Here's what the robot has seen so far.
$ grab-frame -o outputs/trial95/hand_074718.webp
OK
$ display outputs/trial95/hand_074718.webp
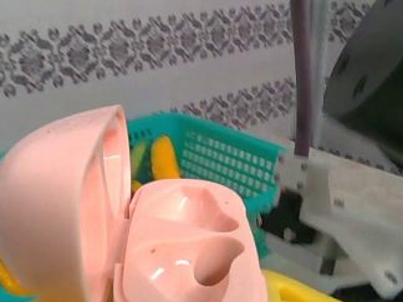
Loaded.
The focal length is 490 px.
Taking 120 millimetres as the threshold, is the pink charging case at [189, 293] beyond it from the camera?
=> No
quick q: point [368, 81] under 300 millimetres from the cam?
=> Yes
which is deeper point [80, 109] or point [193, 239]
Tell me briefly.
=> Point [80, 109] lies farther out.
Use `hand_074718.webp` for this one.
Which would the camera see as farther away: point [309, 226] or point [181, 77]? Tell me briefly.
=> Point [181, 77], by depth.
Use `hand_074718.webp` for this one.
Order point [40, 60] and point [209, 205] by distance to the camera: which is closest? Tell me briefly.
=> Point [209, 205] is closer to the camera.
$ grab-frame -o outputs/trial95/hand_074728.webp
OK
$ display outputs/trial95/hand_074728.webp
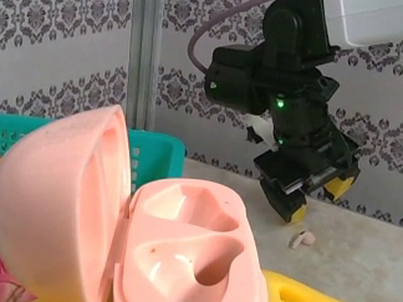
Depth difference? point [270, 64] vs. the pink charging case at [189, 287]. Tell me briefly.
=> 405 millimetres farther.
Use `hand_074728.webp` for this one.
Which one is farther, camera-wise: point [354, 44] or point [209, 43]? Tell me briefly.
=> Point [209, 43].
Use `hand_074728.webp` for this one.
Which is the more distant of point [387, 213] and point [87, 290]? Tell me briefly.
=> It would be point [387, 213].
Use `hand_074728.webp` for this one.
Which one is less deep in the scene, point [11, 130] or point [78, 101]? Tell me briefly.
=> Point [11, 130] is in front.
